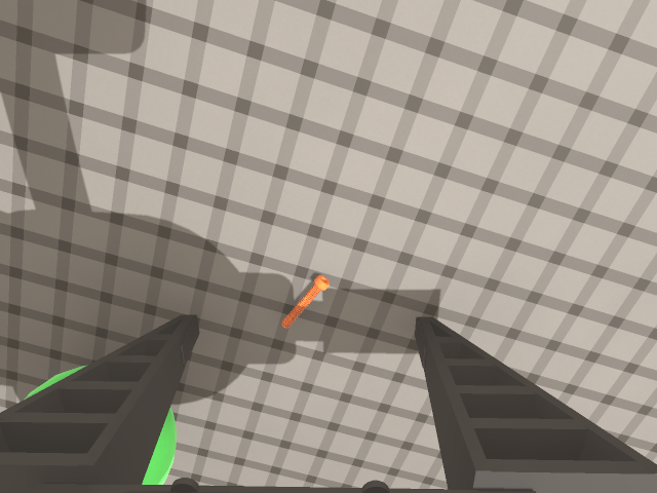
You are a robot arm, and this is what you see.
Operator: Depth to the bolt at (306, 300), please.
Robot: Roughly 14.7 centimeters
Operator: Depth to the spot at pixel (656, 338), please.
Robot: Roughly 15.3 centimeters
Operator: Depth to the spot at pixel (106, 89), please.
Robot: Roughly 12.6 centimeters
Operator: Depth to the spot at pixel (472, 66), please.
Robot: Roughly 12.1 centimeters
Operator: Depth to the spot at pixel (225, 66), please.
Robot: Roughly 12.3 centimeters
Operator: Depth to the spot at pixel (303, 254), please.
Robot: Roughly 14.4 centimeters
